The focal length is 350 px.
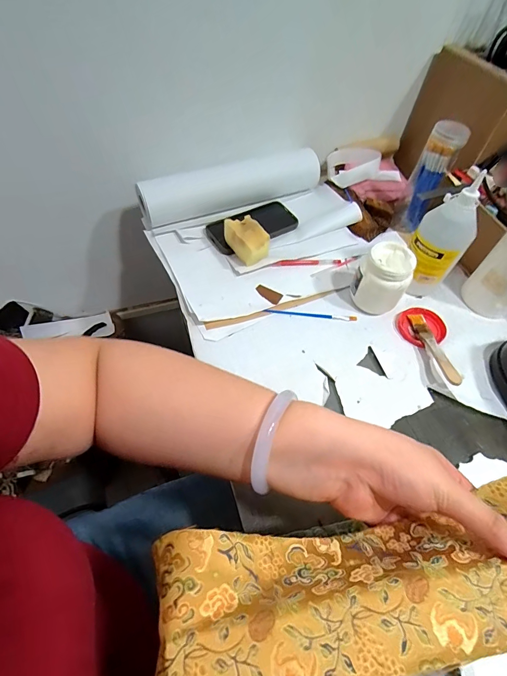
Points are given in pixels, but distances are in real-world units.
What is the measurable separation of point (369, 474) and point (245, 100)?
0.518 meters

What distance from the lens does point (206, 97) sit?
0.440 metres

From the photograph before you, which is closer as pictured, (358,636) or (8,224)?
(358,636)

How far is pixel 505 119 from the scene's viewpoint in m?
0.577

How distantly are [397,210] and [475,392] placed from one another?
38.7 cm

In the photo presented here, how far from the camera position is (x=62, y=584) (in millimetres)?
222

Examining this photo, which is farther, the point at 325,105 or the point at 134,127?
the point at 325,105

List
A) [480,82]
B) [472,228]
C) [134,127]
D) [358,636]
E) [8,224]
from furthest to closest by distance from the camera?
[8,224]
[480,82]
[472,228]
[134,127]
[358,636]

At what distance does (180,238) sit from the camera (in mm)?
632

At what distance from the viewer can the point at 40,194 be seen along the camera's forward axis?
61.7 centimetres

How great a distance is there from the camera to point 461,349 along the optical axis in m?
0.530

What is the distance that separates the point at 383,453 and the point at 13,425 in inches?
9.88

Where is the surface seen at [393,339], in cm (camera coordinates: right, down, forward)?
(21.3, 0.3, 53.8)

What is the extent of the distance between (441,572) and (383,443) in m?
0.082

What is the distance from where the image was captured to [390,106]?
2.308ft

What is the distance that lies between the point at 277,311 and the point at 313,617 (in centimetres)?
40.5

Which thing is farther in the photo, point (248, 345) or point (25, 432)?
point (248, 345)

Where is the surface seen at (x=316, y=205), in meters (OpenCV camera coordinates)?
(0.122, -0.255, 0.682)

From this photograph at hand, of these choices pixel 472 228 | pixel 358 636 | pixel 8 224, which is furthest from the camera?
pixel 8 224

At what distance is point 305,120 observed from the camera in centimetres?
63.5

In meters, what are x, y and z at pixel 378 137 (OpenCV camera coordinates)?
(0.262, -0.420, 0.741)

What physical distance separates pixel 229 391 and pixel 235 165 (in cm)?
49.4

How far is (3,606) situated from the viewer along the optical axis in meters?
0.181
